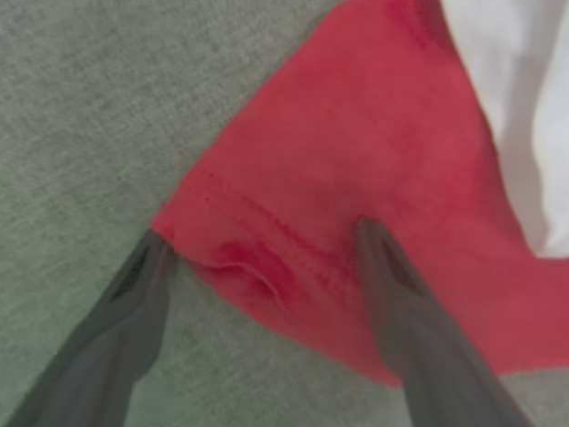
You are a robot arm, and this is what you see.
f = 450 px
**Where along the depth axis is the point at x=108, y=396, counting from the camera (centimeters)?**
I'd estimate 6.9 cm.

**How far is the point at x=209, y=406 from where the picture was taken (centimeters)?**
It's roughly 10.3 cm from the lens.

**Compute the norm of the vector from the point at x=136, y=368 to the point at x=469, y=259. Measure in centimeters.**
Roughly 7.5 cm in a straight line.

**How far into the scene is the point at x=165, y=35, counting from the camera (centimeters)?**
The point at x=165, y=35 sits about 9.7 cm away.

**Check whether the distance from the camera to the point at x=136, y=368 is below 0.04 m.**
no

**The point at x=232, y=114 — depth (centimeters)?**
About 9.9 cm.

